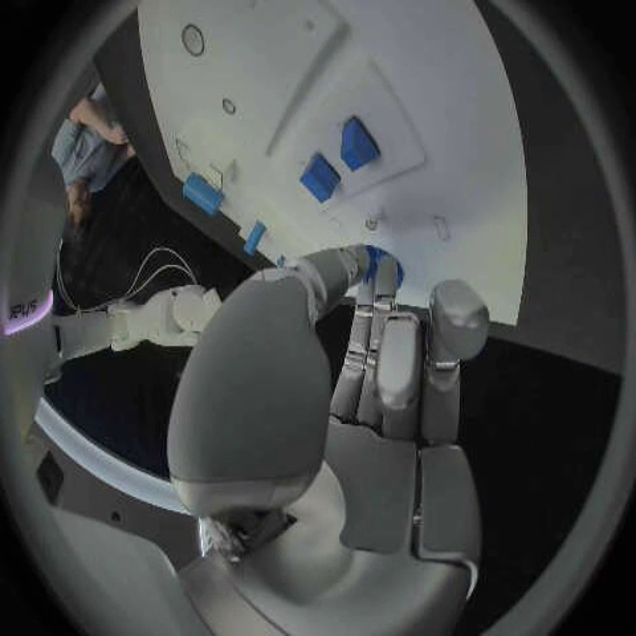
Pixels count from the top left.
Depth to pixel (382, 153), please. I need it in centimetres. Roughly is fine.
8
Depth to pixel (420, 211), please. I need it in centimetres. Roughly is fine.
11
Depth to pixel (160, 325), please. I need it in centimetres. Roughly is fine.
32
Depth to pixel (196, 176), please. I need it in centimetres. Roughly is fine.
20
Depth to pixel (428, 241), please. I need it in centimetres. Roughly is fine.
13
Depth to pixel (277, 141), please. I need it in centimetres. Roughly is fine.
11
